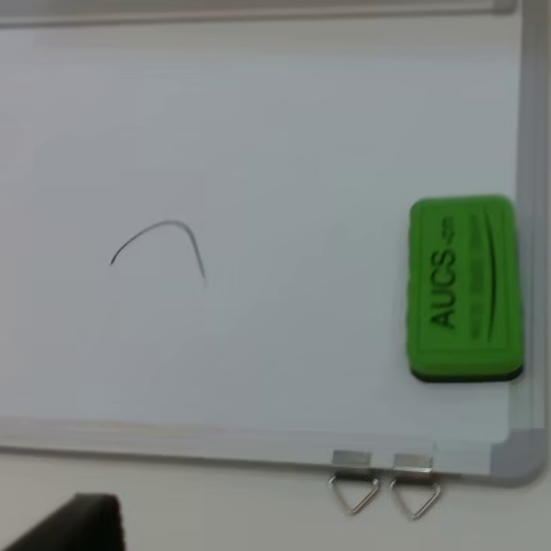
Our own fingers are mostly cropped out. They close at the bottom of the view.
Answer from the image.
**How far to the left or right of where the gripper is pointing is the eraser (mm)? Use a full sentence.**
The left/right gap between the gripper fingers and the eraser measures 53 millimetres to the right.

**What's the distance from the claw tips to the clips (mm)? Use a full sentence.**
The straight-line distance between the gripper tips and the clips is 281 millimetres.

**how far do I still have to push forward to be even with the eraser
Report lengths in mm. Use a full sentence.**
The gripper's remaining advance to be level with the eraser is 306 millimetres.

